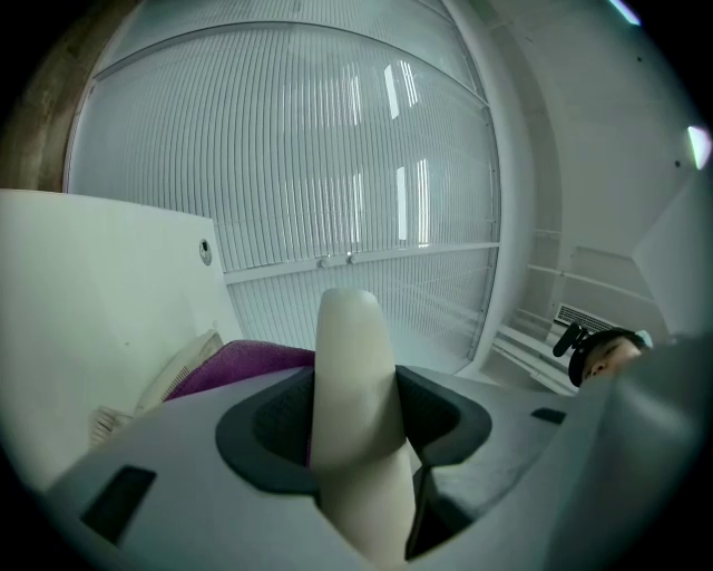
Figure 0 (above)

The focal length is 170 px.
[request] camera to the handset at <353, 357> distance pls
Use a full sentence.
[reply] The z-distance from the camera to the handset at <353, 357> is 10.1 cm.
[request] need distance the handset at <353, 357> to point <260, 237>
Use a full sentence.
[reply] The estimated distance from point <260, 237> to the handset at <353, 357> is 50.9 cm.
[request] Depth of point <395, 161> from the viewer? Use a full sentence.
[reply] The z-distance from the camera to point <395, 161> is 58.8 cm.
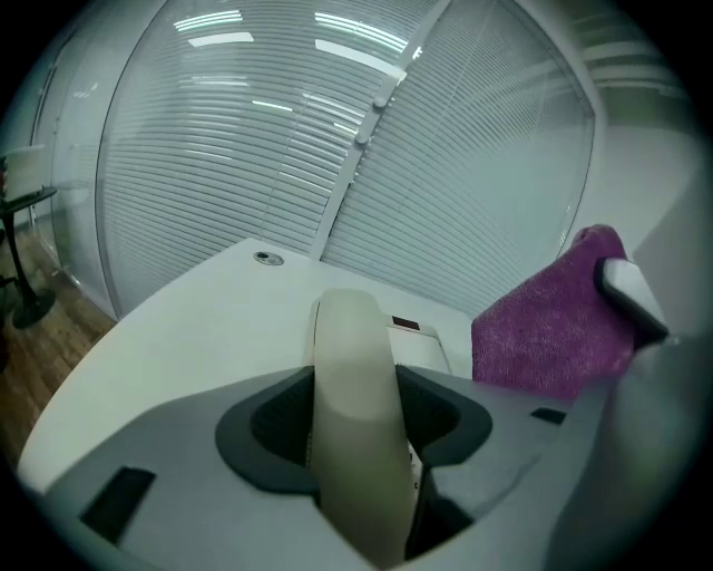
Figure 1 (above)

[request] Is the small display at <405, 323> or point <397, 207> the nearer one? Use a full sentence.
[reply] Weighing the small display at <405, 323> against point <397, 207> for camera distance, the nearer is the small display at <405, 323>.
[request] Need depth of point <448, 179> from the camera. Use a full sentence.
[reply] Point <448, 179> lies at roughly 41.5 cm from the camera.
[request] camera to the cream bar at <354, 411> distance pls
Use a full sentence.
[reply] The camera is separated from the cream bar at <354, 411> by 7.4 cm.
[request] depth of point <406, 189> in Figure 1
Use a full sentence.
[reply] The photo places point <406, 189> in Figure 1 at a depth of 42.2 cm.
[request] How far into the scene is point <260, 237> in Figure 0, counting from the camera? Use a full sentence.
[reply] In camera coordinates, point <260, 237> in Figure 0 has a depth of 46.8 cm.
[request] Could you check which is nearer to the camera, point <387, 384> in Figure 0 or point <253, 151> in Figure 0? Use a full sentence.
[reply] Looking at point <387, 384> in Figure 0 and point <253, 151> in Figure 0, the camera sits closer to point <387, 384> in Figure 0.
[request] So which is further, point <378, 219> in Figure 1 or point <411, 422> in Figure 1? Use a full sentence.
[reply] As for point <378, 219> in Figure 1 and point <411, 422> in Figure 1, the farther away is point <378, 219> in Figure 1.
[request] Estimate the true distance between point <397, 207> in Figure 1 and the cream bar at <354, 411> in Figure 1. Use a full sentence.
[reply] Point <397, 207> in Figure 1 and the cream bar at <354, 411> in Figure 1 sit about 47.6 cm from each other.
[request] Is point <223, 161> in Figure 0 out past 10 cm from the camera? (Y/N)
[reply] Y
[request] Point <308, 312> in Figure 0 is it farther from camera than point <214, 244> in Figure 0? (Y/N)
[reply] Y
